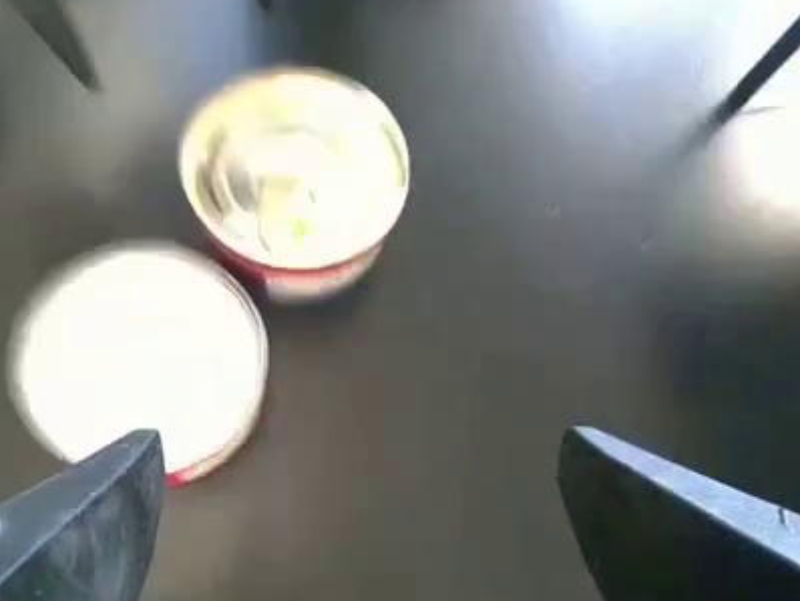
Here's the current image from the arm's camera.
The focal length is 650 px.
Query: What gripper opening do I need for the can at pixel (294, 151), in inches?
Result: 3.5 inches
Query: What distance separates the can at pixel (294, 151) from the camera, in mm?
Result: 261 millimeters
